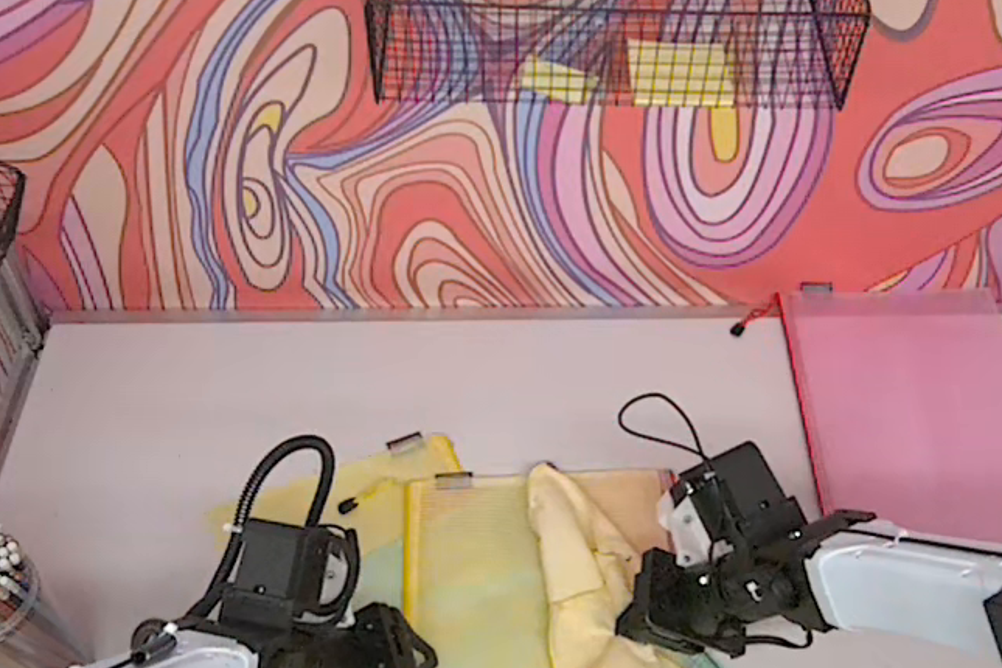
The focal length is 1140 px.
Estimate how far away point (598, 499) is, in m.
1.060
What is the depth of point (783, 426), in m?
1.145
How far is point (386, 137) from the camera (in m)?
1.109
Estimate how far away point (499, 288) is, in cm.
124.7
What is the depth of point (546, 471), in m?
1.068
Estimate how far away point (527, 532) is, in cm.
104.0
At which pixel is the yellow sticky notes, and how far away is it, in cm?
(701, 78), 84.6 cm
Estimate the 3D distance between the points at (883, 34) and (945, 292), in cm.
34.3
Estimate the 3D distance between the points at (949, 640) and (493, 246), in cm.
70.7
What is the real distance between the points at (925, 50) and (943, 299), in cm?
32.1
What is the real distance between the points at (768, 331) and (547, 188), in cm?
28.7
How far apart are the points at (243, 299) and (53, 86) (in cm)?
29.2
